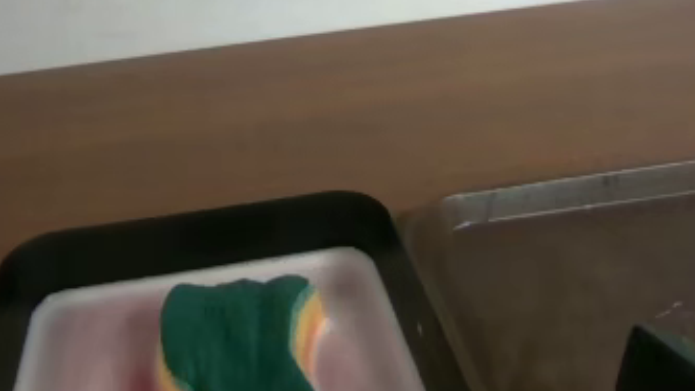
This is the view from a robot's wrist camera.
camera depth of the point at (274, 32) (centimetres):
61.7
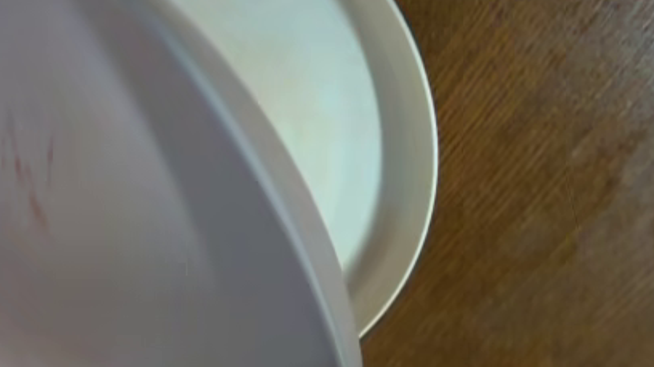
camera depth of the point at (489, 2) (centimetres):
16.8
